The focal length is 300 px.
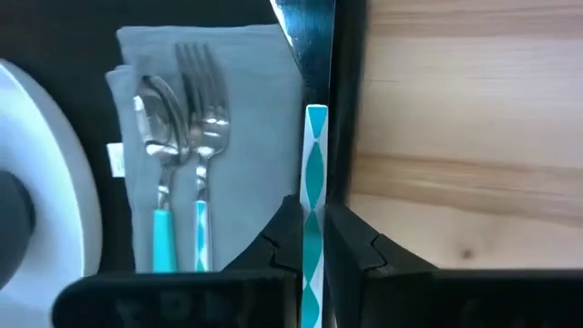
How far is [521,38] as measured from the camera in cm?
12.4

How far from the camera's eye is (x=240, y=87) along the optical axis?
0.165m

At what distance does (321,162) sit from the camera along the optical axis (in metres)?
0.100

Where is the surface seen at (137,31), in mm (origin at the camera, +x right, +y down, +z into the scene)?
(-91, -80, 176)

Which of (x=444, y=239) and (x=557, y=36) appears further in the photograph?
(x=444, y=239)

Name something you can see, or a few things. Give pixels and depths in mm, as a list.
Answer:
- fork [199, 137]: 180 mm

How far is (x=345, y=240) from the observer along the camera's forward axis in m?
0.073

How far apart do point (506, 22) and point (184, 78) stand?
16.2 cm

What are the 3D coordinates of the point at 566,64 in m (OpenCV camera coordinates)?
(0.113, -0.041, 0.120)

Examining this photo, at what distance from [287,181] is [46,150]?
0.662ft

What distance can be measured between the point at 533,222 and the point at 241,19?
17.7 cm

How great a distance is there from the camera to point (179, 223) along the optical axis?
195 millimetres

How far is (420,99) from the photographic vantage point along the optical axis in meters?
0.142

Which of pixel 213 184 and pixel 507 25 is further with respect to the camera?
pixel 213 184

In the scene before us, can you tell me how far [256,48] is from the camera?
15.8 centimetres

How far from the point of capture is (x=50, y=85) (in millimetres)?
224

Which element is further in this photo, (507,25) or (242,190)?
(242,190)

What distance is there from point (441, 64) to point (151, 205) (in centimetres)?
18.9
